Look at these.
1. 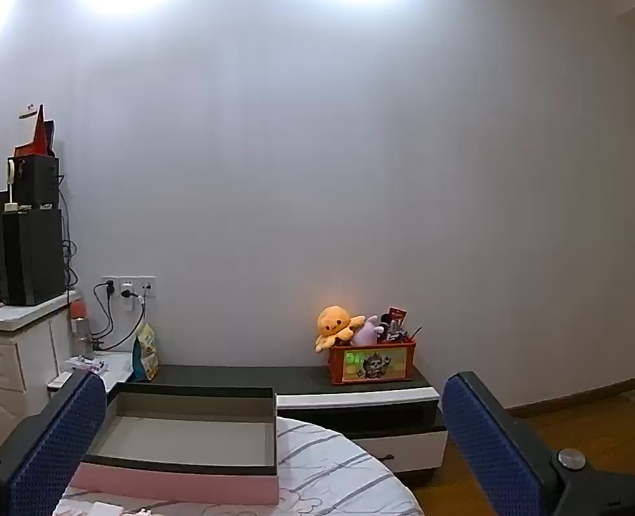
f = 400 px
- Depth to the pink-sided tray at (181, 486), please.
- roughly 0.40 m
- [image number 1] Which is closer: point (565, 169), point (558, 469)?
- point (558, 469)
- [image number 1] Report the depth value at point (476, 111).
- roughly 1.64 m
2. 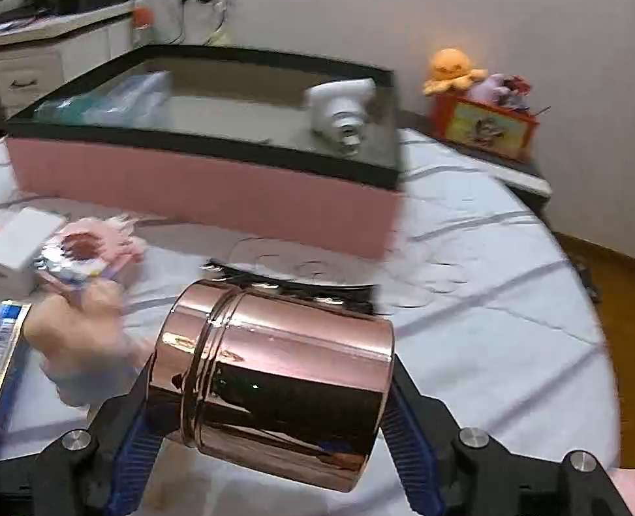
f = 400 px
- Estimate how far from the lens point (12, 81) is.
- roughly 0.87 m
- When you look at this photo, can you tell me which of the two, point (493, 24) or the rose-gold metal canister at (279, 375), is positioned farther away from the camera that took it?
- point (493, 24)
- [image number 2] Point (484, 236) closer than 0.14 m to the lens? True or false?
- false
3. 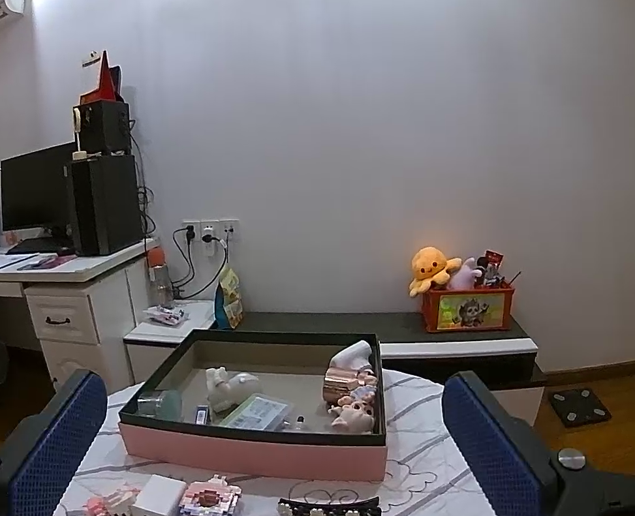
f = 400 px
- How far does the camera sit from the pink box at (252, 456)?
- roughly 0.35 m
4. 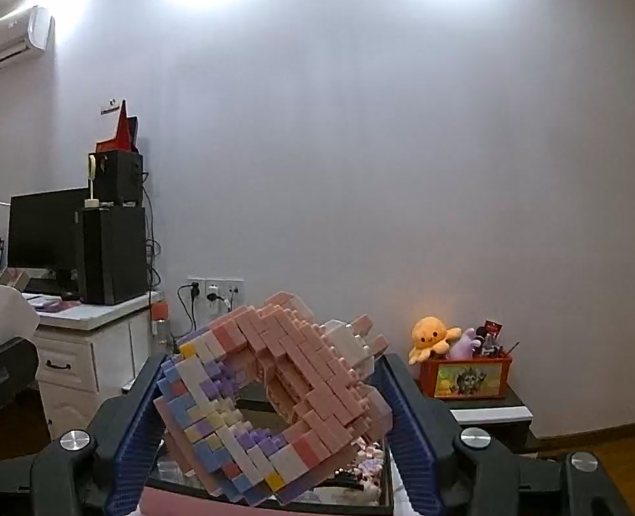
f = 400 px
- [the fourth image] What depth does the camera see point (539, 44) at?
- roughly 1.39 m
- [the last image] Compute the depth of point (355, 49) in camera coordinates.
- roughly 1.47 m
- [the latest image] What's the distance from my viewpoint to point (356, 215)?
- roughly 1.52 m
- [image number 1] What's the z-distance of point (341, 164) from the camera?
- roughly 1.60 m
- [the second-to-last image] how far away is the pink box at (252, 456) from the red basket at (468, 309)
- roughly 1.15 m
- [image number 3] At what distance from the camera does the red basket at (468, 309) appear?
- roughly 1.33 m
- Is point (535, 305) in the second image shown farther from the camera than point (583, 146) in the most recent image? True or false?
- false
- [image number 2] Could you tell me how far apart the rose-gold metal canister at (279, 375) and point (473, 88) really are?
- roughly 1.23 m
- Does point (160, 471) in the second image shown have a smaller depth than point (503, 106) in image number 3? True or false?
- true
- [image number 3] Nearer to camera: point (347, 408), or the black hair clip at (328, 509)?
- the black hair clip at (328, 509)
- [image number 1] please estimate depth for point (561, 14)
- roughly 1.66 m
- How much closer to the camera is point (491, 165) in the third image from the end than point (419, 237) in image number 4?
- 0.40 m
